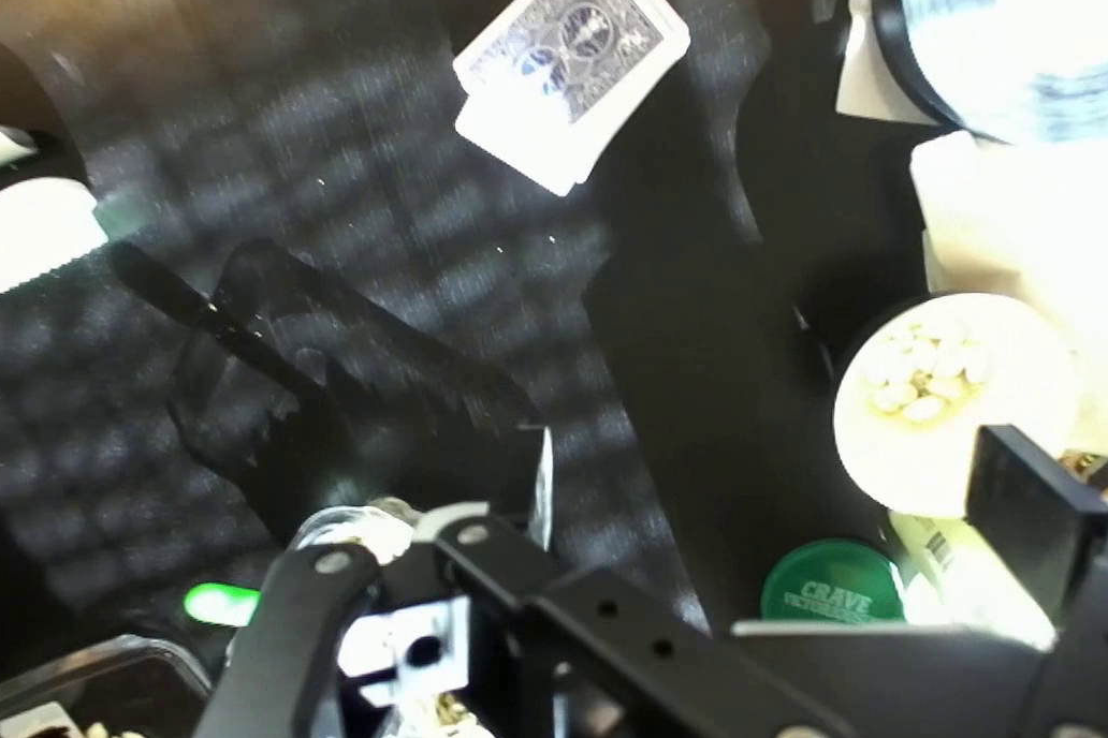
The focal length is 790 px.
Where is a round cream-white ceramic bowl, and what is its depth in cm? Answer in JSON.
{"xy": [938, 447], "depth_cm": 41.1}
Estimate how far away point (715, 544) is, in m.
0.475
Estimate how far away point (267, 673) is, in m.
0.088
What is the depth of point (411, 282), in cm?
42.3
